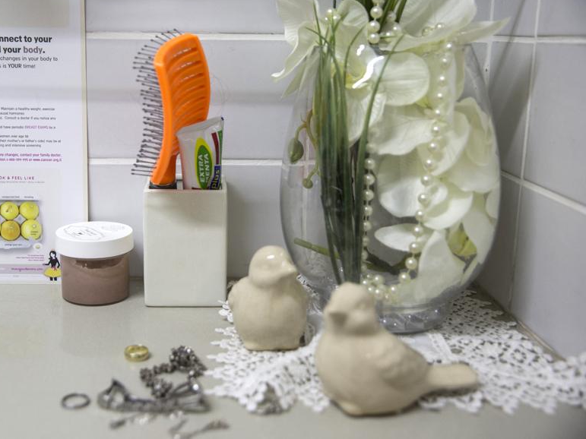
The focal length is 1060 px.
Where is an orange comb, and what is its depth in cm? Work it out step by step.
Position in the image: (174, 102)
Endpoints: (154, 186), (189, 34)
Apparent size = √((189 - 154)² + (186 - 34)²) = 156 px
Real size ≈ 13.8 cm
Depth = focal length · real size / apparent size = 1060 · 13.8 / 156 = 93.8 cm
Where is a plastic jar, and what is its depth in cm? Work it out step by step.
Position in the image: (94, 261)
Endpoints: (94, 221), (94, 304)
Apparent size = 304 - 221 = 83 px
Real size ≈ 7.7 cm
Depth = focal length · real size / apparent size = 1060 · 7.7 / 83 = 98.3 cm
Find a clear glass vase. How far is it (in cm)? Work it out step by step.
Position in the image: (406, 198)
Endpoints: (321, 307), (476, 61)
Apparent size = √((476 - 321)² + (307 - 61)²) = 291 px
Real size ≈ 24.0 cm
Depth = focal length · real size / apparent size = 1060 · 24.0 / 291 = 87.4 cm
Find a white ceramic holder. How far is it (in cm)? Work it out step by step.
Position in the image: (184, 247)
Endpoints: (181, 183), (184, 306)
Apparent size = √((184 - 181)² + (306 - 183)²) = 123 px
Real size ≈ 11.2 cm
Depth = focal length · real size / apparent size = 1060 · 11.2 / 123 = 96.5 cm
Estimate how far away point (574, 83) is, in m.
0.849
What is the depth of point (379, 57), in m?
0.868
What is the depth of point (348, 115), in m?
0.874
